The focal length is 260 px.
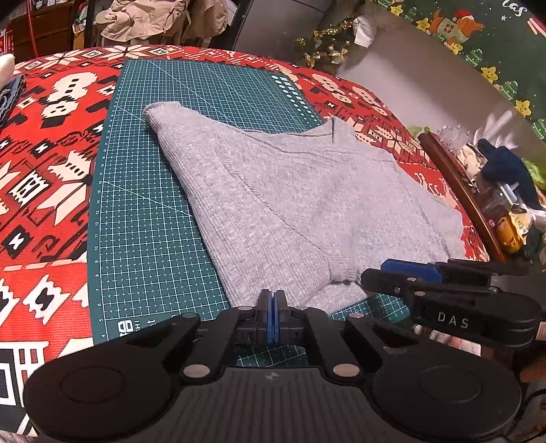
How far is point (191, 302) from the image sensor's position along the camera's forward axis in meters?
0.154

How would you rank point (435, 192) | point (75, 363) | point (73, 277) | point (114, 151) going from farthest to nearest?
point (435, 192) > point (114, 151) > point (73, 277) > point (75, 363)

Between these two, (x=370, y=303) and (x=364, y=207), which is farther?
(x=364, y=207)

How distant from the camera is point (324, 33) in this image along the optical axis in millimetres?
1104

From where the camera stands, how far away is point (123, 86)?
23.8cm

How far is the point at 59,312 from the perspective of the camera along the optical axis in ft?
0.370

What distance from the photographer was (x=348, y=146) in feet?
1.017

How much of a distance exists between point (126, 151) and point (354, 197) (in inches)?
8.92

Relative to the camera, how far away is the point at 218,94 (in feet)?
0.958

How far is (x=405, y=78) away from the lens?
94.2cm

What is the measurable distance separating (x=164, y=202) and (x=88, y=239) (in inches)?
2.60

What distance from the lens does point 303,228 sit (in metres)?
0.202

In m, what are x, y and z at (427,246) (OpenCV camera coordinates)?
(0.189, 0.011, 0.269)

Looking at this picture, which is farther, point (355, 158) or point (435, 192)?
point (435, 192)

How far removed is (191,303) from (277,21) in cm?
170.6

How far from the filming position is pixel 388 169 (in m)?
0.332

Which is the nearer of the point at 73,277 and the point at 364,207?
the point at 73,277

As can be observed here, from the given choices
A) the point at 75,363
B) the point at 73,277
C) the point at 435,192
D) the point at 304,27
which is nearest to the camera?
the point at 75,363

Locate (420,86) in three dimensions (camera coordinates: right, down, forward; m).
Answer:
(0.699, -0.715, 0.884)

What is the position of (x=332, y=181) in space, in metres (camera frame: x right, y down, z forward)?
(0.061, -0.058, 0.250)

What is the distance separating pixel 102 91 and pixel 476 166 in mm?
935

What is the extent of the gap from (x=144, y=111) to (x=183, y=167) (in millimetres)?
85

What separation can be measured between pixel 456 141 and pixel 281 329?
824 millimetres
